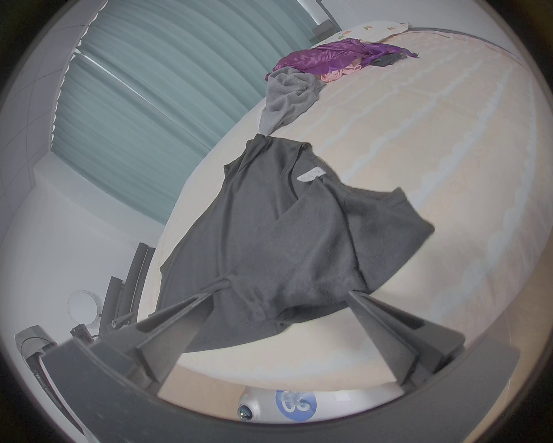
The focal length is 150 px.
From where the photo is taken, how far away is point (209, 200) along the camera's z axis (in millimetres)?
434

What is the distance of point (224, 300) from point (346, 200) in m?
0.194

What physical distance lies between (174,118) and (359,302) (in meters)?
1.914

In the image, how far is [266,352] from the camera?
0.119 m

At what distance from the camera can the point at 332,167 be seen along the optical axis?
0.182 m

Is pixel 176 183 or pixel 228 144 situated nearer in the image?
pixel 228 144

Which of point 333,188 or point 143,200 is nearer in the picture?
point 333,188

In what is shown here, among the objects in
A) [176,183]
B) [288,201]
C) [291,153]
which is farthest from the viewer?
[176,183]

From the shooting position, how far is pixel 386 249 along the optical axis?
0.095 meters

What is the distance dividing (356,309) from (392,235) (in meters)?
0.062

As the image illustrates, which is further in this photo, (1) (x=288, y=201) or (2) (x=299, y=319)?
(1) (x=288, y=201)

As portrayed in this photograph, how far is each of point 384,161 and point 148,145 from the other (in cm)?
214.8

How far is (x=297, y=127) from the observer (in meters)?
0.293

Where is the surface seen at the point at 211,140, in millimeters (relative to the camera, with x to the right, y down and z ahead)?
(-707, -895, 1440)

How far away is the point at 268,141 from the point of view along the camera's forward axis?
0.315 m

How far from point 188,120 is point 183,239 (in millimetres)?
1486

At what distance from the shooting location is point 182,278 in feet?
1.018

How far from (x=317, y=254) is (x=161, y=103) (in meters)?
1.909

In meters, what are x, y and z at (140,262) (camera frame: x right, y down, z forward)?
(-1.937, 0.581, 1.638)

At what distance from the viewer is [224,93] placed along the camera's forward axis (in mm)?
1109

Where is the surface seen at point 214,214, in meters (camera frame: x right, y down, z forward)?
(-0.151, -0.017, 0.347)

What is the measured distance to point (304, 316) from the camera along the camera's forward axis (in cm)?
11.1

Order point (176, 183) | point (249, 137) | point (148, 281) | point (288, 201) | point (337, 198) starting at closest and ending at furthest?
point (337, 198)
point (288, 201)
point (249, 137)
point (148, 281)
point (176, 183)
